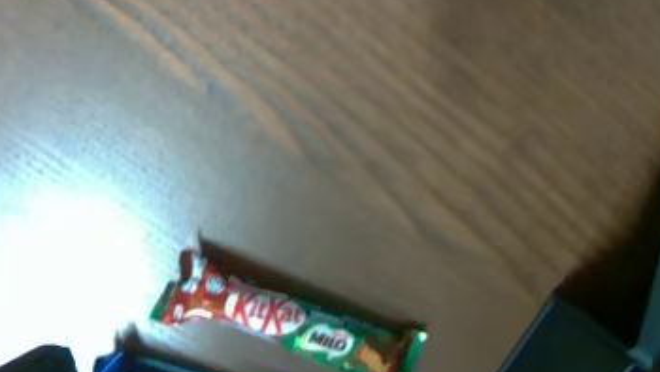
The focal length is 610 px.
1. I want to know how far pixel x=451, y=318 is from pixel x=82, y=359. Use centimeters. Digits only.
20.3
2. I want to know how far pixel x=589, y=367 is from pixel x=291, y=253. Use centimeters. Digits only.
16.0
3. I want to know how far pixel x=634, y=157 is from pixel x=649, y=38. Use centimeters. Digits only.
6.6
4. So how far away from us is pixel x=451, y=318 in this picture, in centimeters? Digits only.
34.7
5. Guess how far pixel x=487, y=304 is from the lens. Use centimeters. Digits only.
34.7
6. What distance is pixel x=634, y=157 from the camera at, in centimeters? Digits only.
33.8
